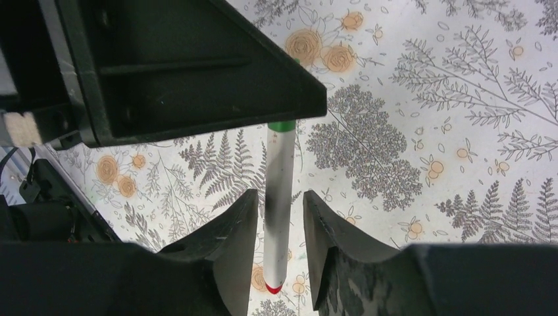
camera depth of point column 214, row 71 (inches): 4.1
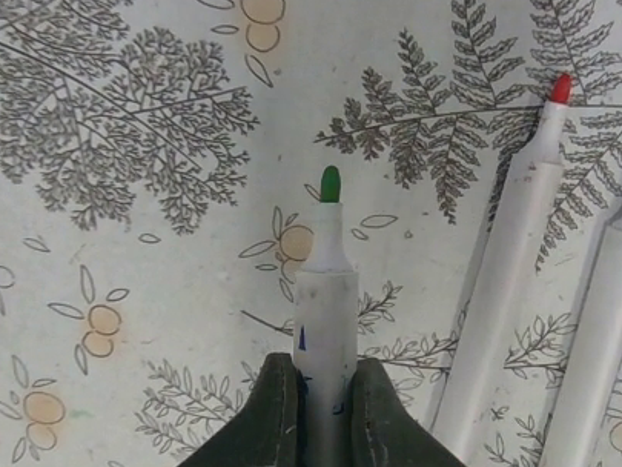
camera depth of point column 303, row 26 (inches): 6.5
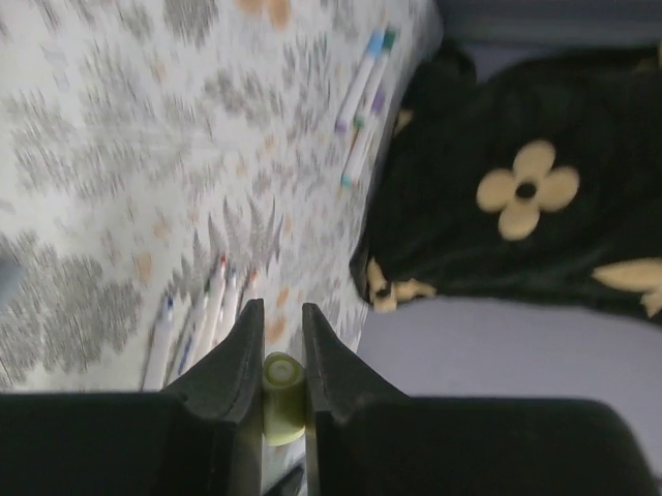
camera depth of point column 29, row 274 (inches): 8.2
